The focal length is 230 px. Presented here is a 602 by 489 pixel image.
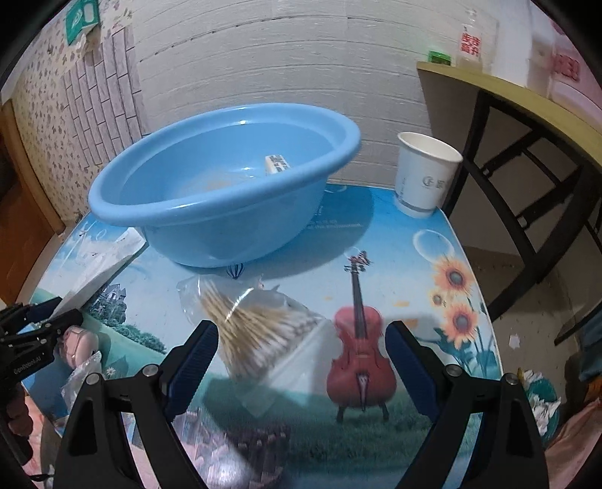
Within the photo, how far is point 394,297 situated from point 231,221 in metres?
0.136

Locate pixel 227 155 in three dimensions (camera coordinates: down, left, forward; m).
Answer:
(-0.142, 0.102, 0.283)

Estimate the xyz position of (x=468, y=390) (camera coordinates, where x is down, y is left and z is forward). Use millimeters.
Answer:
(45, -57, 53)

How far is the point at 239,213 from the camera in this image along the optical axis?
132mm

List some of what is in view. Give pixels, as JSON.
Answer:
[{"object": "round blue plastic basin", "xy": [222, 184]}]

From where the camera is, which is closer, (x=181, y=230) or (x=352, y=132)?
(x=181, y=230)

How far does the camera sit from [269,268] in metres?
0.196

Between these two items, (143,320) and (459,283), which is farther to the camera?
(459,283)

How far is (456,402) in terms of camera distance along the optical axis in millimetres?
49

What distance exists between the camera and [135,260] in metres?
0.205

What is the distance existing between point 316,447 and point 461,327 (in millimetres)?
142

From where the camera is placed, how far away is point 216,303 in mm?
146

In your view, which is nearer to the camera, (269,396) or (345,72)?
(269,396)

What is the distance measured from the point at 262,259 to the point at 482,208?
923 millimetres

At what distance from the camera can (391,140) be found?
60.1 cm

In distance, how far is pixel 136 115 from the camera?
23.09 inches

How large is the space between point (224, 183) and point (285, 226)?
0.146 m

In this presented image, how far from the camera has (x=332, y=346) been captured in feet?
0.487
